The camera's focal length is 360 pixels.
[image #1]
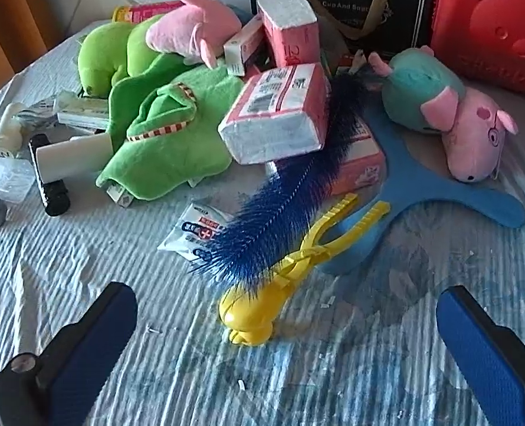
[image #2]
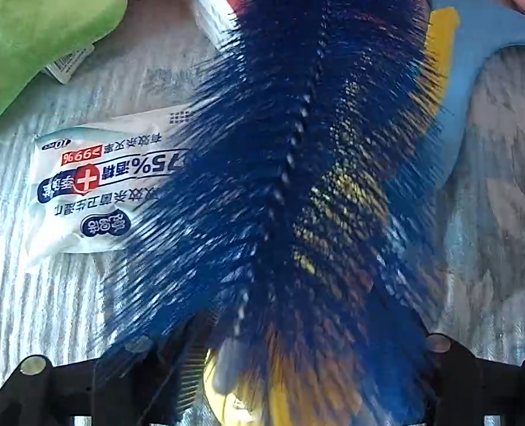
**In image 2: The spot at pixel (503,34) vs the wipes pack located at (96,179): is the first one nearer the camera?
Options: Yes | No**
No

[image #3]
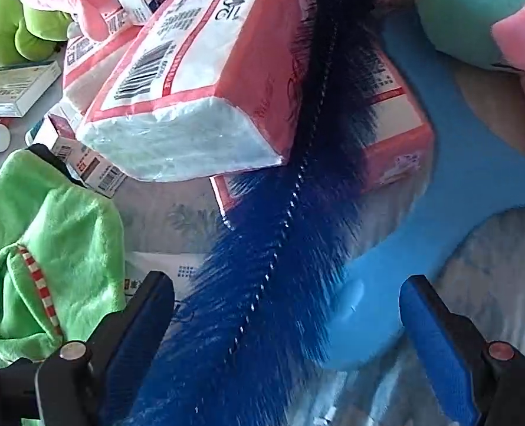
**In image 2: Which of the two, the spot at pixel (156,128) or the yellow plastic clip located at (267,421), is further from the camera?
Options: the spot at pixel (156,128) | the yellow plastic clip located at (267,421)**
the spot at pixel (156,128)

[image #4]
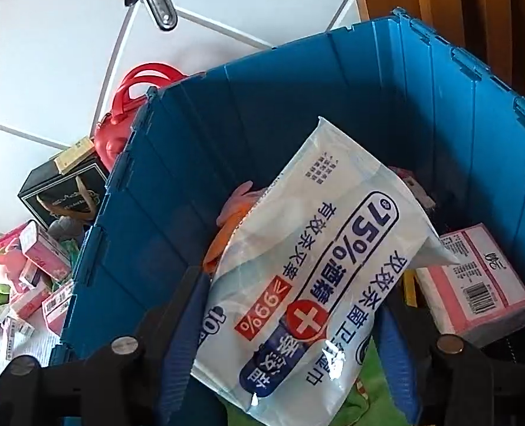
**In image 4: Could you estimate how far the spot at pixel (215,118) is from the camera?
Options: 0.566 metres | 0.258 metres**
0.566 metres

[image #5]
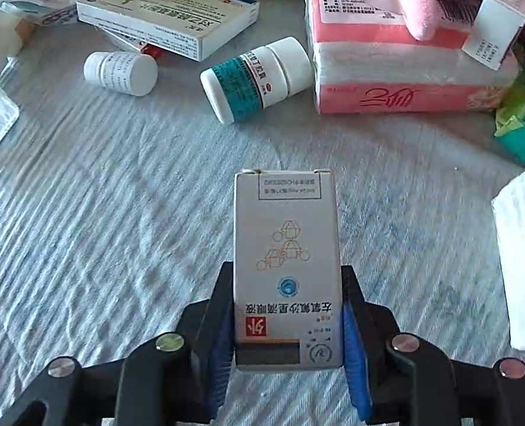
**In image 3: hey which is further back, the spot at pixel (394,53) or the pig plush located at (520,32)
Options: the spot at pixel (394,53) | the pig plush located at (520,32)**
the spot at pixel (394,53)

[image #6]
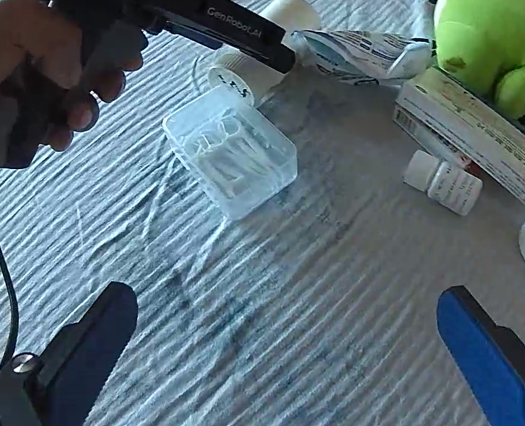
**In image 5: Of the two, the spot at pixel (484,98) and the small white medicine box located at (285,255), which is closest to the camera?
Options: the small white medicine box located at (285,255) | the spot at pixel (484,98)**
the small white medicine box located at (285,255)

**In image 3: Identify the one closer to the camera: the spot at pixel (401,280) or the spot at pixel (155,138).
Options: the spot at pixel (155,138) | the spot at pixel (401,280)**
the spot at pixel (155,138)

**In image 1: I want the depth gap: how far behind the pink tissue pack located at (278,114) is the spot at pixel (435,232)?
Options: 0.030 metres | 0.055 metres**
0.055 metres

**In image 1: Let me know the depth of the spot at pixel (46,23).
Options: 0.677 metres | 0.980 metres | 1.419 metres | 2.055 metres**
0.677 metres

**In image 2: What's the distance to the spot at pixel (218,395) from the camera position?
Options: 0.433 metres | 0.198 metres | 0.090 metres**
0.090 metres

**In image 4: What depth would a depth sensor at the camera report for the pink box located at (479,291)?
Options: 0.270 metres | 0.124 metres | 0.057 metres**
0.270 metres

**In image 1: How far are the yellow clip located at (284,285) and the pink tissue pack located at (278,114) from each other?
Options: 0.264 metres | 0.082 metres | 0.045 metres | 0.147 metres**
0.147 metres

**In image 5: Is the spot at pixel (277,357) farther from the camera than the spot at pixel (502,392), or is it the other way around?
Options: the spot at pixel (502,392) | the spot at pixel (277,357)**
the spot at pixel (277,357)

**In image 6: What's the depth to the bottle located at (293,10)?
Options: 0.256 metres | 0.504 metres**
0.256 metres

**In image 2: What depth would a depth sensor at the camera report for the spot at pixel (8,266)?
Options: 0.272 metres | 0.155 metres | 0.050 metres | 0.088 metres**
0.155 metres

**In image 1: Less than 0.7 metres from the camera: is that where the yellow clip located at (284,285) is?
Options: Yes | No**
Yes

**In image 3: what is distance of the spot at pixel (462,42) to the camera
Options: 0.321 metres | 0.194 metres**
0.194 metres

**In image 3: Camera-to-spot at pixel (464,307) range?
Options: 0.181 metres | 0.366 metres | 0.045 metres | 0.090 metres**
0.181 metres

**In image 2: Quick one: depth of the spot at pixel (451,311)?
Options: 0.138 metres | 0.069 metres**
0.138 metres

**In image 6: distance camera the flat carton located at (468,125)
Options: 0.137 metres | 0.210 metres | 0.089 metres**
0.210 metres

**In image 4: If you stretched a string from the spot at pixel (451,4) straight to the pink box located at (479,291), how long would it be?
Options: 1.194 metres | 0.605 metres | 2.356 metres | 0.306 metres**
0.605 metres

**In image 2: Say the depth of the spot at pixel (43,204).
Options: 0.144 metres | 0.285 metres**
0.144 metres

